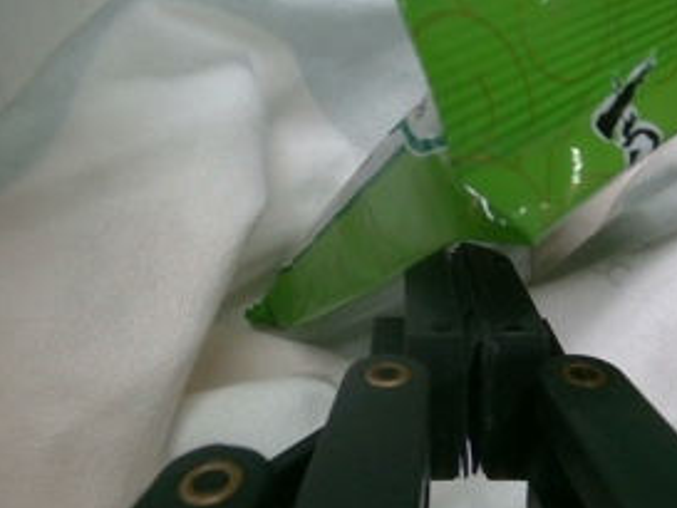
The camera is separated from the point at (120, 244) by 11.4 centimeters.
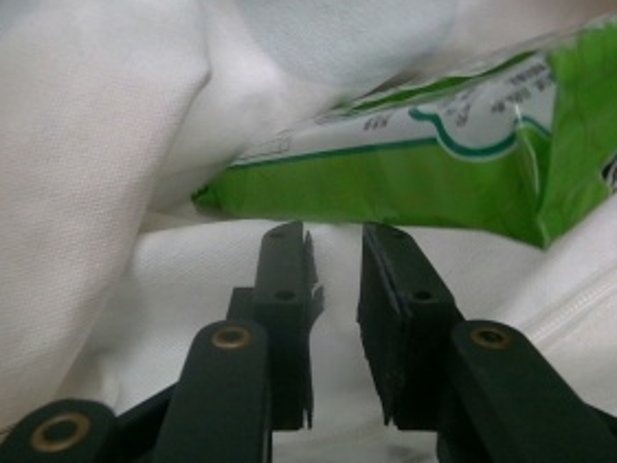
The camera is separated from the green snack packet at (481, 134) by 6.4 centimeters.
